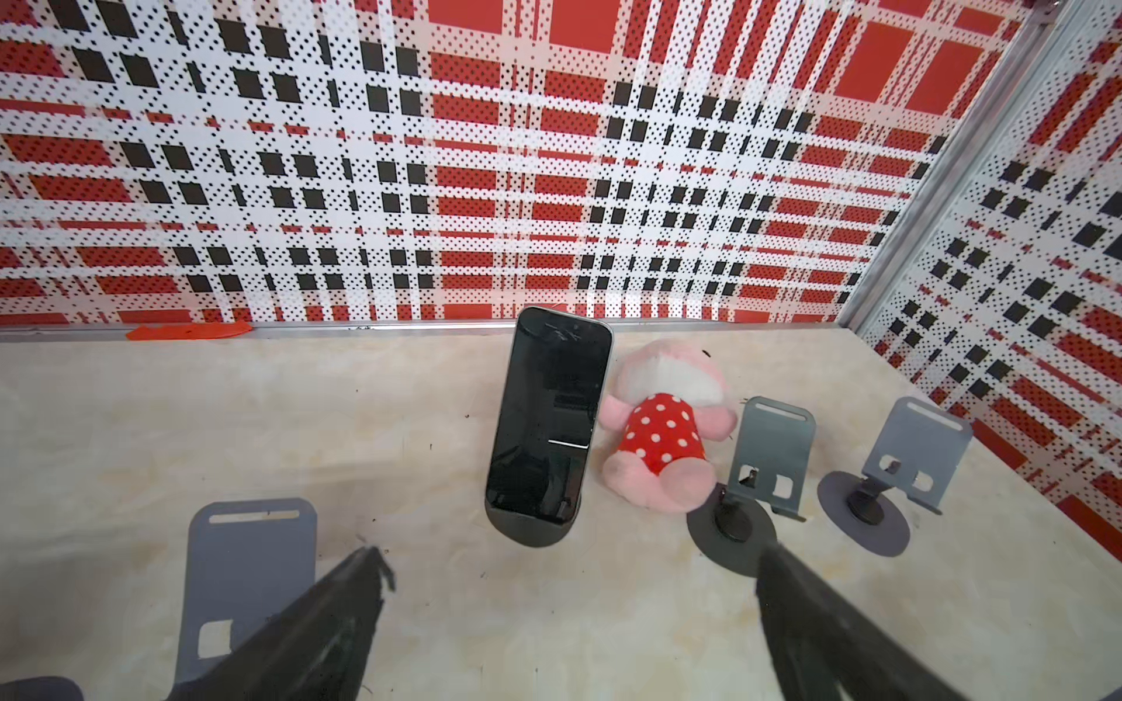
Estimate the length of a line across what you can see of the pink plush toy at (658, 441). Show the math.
Physical span ≈ 15.9 cm
Edge pixels: (637, 505), (692, 344)
Span in pixels = √((692 - 637)² + (505 - 344)²) = 170 px
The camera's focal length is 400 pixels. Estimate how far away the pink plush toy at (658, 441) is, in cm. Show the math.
Depth = focal length × physical span / span in pixels = 400 × 15.9 / 170 = 37.4 cm
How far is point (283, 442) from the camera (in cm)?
36.0
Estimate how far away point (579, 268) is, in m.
0.583
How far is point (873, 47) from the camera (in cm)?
46.7
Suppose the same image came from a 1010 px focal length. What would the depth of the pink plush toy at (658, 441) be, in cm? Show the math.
Depth = focal length × physical span / span in pixels = 1010 × 15.9 / 170 = 94.5 cm
